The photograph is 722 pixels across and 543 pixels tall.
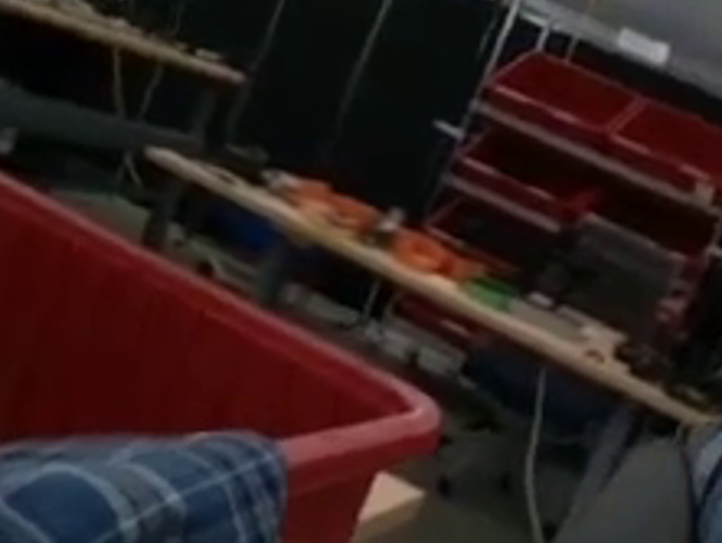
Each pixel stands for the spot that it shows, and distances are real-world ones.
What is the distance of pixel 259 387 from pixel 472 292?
7.849 feet

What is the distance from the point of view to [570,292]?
3.504 meters

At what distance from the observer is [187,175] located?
10.310 ft

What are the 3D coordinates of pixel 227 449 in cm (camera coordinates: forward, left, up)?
(38.3, 4.4, -6.2)

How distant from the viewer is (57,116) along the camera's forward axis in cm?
363.9

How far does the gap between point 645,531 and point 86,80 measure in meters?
3.907

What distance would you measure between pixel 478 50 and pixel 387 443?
13.852 feet

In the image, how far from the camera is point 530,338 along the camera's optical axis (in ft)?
9.093

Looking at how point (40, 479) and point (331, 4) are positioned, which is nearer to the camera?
point (40, 479)

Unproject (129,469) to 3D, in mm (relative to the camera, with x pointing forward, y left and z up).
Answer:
(343, 68, -61)

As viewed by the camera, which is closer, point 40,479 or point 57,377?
point 40,479

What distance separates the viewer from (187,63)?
3991 mm

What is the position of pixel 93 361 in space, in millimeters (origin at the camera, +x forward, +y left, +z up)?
(646, 146, -52)

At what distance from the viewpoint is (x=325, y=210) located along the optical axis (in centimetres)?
314.2

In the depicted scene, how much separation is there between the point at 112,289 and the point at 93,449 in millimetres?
310

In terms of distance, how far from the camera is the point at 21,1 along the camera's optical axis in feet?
11.465

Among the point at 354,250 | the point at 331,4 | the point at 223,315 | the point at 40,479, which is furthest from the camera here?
the point at 331,4

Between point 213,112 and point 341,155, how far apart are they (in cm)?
59.5

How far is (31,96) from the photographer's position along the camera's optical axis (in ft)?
11.824

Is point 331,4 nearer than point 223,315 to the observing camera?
No

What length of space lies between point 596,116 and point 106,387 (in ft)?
12.454

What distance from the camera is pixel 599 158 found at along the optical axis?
403.2 centimetres

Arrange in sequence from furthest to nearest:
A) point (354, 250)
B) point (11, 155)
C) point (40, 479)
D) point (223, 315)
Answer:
point (11, 155) → point (354, 250) → point (223, 315) → point (40, 479)
